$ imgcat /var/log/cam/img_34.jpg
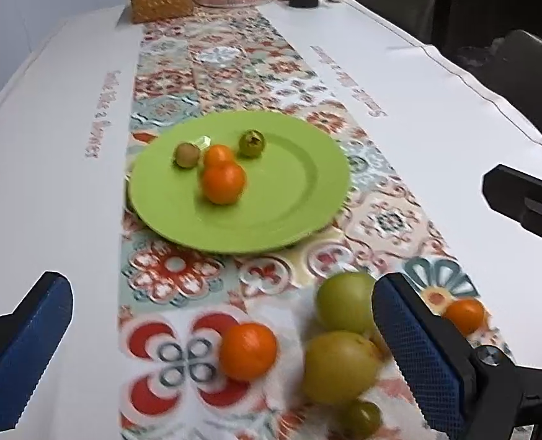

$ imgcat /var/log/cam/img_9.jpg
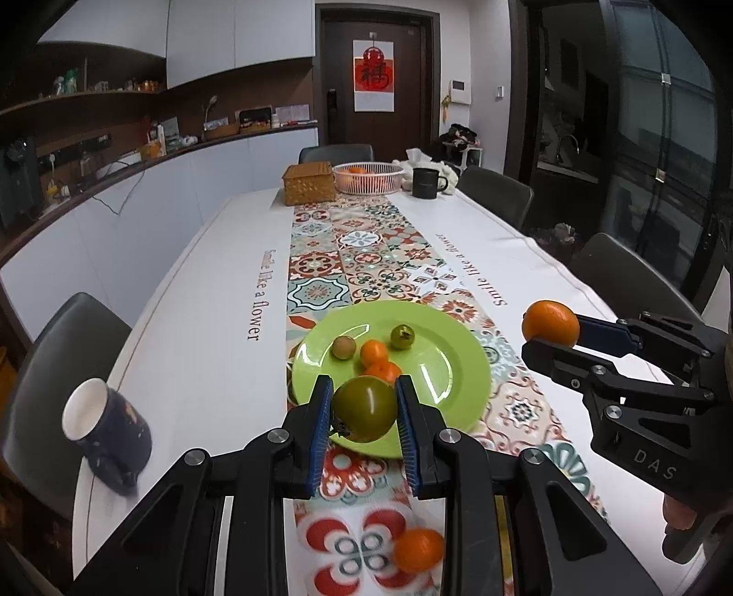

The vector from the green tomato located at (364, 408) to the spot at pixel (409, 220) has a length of 653 millimeters.
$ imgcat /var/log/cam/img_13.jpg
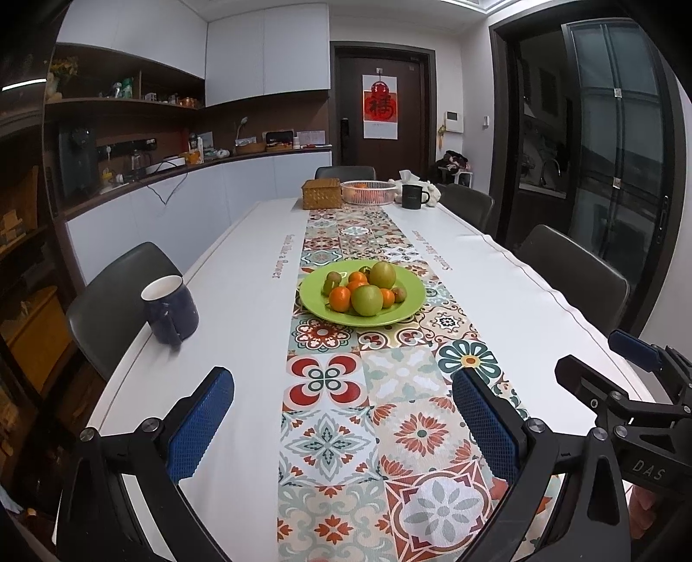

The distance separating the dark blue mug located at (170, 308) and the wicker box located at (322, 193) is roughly 811 millimeters.
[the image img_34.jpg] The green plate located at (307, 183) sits 376 millimeters from the camera.
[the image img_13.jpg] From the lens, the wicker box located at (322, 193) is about 1005 millimeters away.
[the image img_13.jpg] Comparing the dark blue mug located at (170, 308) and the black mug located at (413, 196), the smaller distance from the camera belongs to the dark blue mug.
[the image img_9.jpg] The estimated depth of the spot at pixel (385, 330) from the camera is 358 millimeters.
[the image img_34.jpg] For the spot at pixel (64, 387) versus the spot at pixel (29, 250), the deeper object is the spot at pixel (29, 250).
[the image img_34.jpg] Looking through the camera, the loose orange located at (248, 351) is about 226 millimeters away.
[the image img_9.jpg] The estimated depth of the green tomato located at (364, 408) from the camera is 100 millimeters.
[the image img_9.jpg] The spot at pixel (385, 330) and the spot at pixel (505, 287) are 248 millimeters apart.
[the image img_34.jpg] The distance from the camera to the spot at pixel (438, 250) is 324 millimeters.
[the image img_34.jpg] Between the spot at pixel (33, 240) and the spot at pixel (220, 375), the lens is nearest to the spot at pixel (220, 375).
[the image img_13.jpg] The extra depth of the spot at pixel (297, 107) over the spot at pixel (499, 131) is 379 millimeters.
